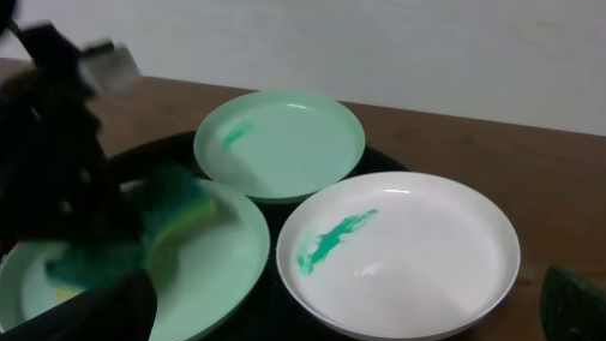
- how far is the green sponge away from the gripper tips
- It's 24.3 cm.
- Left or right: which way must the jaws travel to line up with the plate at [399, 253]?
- Hmm, right.
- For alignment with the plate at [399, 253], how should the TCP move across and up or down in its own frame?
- Go 4.7 cm right and 13.8 cm down.
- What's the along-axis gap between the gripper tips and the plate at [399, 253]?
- That'd be 19.2 cm.
